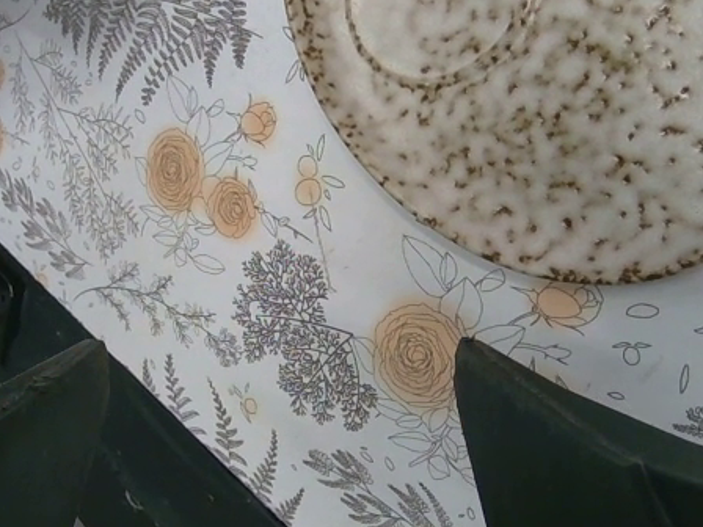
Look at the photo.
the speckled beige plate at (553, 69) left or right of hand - right
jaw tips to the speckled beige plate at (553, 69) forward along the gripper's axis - 8.3 cm
